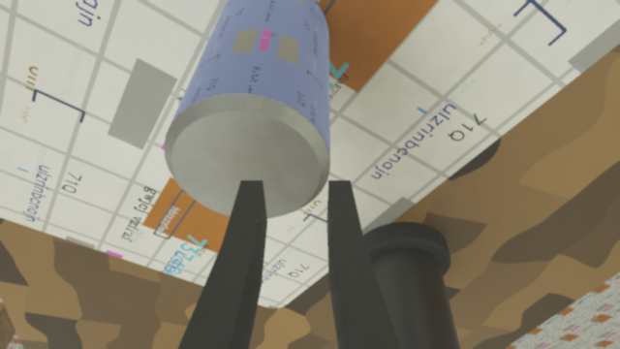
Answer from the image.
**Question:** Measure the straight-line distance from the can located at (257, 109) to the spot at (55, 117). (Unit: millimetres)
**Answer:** It's about 229 mm.

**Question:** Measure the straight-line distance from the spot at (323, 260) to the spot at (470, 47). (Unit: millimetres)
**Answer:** It's about 246 mm.

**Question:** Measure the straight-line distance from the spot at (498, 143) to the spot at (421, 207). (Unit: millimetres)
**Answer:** It's about 84 mm.

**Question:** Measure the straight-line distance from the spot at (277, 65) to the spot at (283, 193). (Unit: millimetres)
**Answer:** It's about 51 mm.

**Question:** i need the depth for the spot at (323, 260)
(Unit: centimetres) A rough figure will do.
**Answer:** 41 cm, roughly.

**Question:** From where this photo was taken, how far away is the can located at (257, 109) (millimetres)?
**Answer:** The can located at (257, 109) sits about 141 mm away.

